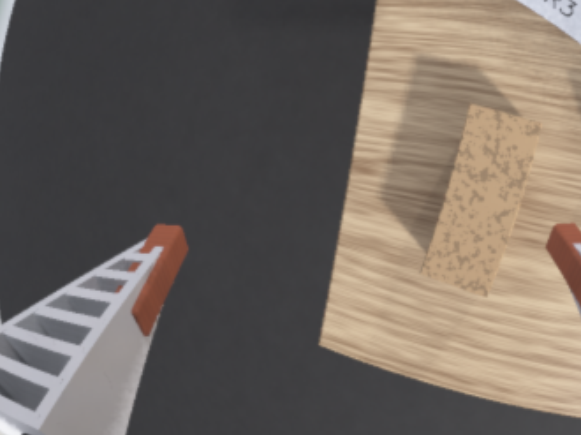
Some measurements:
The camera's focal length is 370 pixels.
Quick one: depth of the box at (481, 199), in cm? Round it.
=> 16
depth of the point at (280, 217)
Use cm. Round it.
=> 106
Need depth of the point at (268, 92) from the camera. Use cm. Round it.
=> 104
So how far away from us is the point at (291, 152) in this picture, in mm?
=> 1023
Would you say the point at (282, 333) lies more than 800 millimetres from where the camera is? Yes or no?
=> Yes
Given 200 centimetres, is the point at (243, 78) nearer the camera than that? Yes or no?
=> Yes
